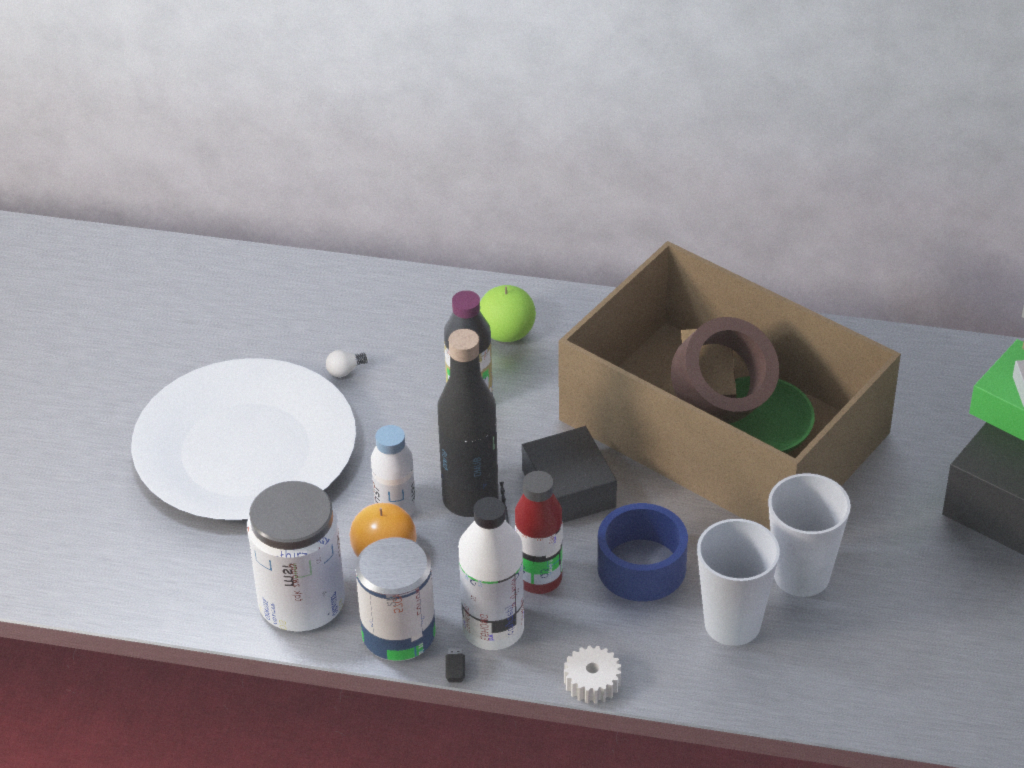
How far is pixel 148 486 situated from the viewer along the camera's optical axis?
99.04 inches

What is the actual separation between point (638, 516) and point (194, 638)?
1.542 feet

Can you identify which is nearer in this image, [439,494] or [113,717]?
[439,494]

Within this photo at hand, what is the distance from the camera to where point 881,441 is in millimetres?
2575

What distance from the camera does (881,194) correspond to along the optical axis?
2.843 m

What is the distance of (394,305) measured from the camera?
2.745 meters

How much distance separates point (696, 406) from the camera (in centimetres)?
253.0

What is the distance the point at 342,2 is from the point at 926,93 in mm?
689

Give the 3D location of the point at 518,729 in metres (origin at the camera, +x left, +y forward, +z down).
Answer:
(-0.008, 3.059, 0.444)

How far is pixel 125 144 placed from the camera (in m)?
3.034

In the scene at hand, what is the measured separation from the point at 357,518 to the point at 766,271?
762mm

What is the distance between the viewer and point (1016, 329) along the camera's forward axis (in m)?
2.949

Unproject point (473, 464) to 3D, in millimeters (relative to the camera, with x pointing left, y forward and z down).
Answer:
(40, 2453, 83)

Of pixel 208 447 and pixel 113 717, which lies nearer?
pixel 208 447

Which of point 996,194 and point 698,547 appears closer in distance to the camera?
point 698,547

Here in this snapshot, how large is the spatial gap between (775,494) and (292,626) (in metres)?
0.503

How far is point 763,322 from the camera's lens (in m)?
2.604
